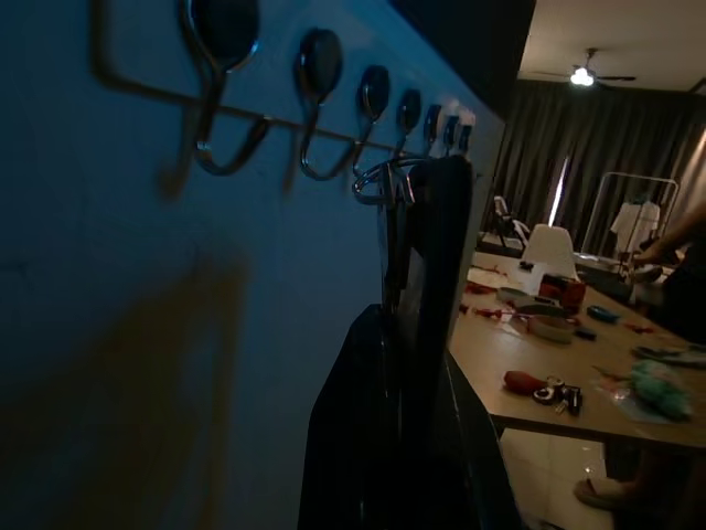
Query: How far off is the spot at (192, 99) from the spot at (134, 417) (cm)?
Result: about 8.5cm
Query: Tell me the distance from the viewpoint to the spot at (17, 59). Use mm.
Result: about 72mm
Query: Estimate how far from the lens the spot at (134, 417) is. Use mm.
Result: about 118mm
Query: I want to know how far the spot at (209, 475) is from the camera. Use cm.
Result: about 15.7cm
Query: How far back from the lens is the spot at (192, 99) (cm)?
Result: about 10.3cm
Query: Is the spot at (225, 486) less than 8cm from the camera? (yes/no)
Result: no
